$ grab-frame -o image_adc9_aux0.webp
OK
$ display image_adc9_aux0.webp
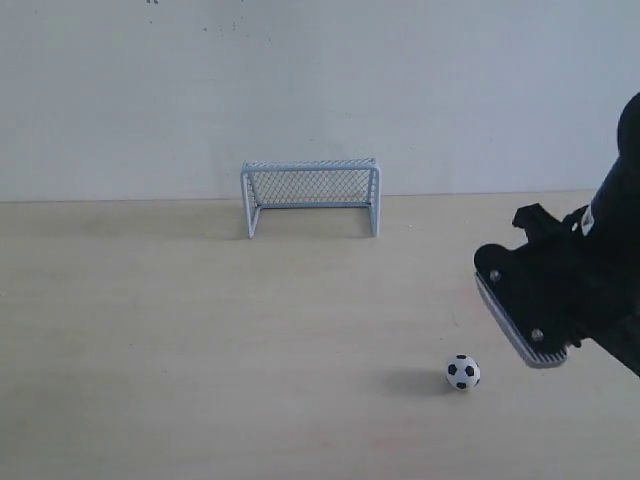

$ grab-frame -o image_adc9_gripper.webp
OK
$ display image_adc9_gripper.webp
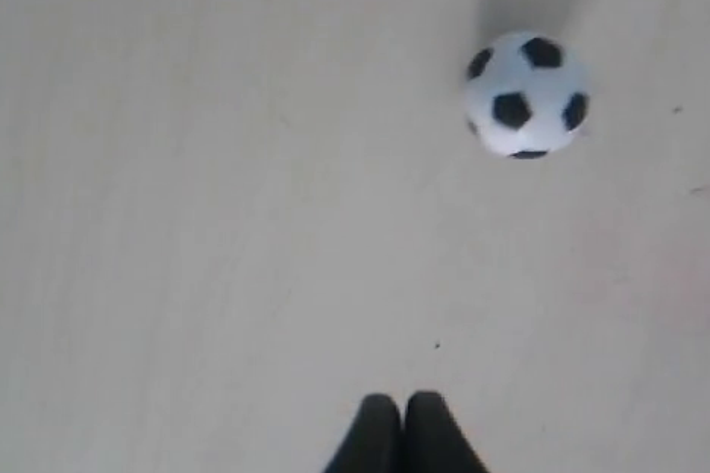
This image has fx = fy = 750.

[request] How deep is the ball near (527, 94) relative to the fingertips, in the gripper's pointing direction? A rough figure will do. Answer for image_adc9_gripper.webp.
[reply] 10 centimeters
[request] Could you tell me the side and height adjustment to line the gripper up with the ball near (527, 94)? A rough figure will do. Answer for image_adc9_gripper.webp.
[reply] right by 3 centimeters / up by 4 centimeters
